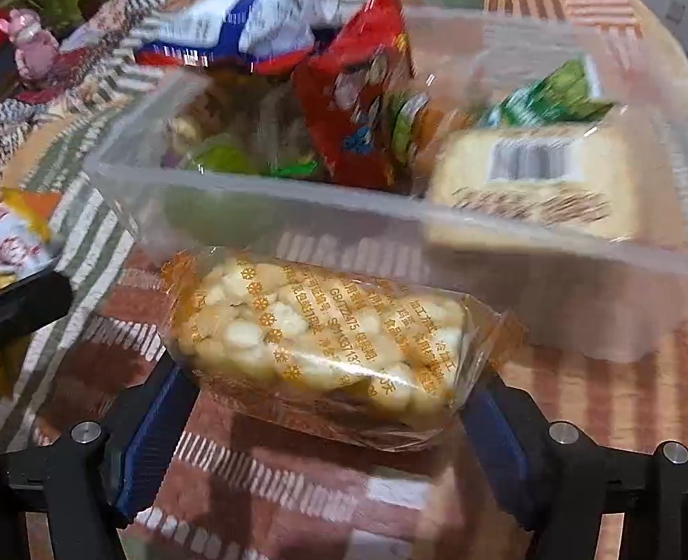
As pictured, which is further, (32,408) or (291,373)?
(32,408)

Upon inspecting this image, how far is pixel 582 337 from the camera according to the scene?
0.139 meters

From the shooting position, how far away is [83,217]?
0.846ft

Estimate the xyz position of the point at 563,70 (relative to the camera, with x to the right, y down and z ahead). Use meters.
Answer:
(0.109, -0.099, 0.166)

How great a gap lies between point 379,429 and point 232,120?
0.559 ft

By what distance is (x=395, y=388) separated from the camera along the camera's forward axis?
8.2cm

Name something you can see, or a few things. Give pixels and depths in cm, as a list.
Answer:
- corn-puff packet [326, 337]: 8.5 cm

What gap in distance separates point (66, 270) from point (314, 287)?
0.230m

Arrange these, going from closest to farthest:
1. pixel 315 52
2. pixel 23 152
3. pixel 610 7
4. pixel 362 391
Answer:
pixel 362 391 < pixel 315 52 < pixel 23 152 < pixel 610 7

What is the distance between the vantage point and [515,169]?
0.427 ft

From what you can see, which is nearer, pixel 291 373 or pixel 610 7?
pixel 291 373

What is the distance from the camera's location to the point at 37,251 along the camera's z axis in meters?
0.117

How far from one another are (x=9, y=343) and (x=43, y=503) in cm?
6.8

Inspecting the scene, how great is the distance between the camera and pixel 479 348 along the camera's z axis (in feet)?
0.286

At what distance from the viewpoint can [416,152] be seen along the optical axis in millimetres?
168

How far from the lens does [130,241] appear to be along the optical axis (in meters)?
0.246

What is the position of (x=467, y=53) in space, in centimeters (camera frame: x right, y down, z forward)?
(7.0, -12.4, 20.2)

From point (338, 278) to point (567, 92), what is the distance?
145 millimetres
